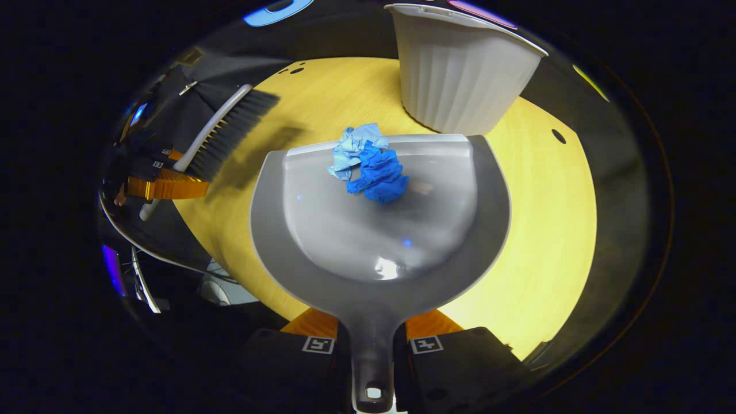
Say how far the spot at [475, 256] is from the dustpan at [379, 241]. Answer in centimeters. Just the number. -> 7.7
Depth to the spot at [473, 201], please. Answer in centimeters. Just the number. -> 14.0
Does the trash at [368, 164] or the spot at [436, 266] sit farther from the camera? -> trash at [368, 164]
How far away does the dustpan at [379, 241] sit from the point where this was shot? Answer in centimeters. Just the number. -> 15.0
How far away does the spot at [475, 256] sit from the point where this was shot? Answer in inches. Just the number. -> 4.4
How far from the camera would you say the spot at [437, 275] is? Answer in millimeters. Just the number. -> 124
